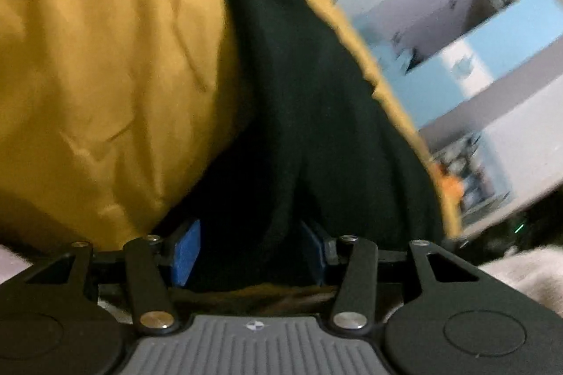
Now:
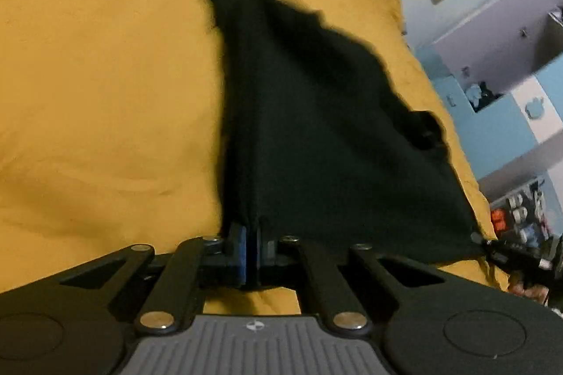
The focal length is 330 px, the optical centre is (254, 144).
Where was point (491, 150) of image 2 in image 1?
[423, 103]
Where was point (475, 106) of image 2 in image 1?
[406, 67]
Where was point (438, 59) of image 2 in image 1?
[372, 26]
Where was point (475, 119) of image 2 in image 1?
[406, 79]
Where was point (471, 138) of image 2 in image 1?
[403, 94]
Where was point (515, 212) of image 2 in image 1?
[454, 163]
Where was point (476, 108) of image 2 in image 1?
[407, 69]
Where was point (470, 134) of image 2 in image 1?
[402, 91]
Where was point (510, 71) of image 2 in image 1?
[442, 38]
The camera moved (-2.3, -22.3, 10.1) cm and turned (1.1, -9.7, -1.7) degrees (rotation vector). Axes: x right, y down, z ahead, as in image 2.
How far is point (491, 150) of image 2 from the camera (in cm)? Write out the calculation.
In image 1: (423, 103)
Lens distortion: too large to triangulate
Depth by eye ~ 159.6 cm
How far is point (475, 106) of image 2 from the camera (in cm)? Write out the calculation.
In image 1: (406, 67)
Lens distortion: too large to triangulate
Depth by eye ~ 183.9 cm
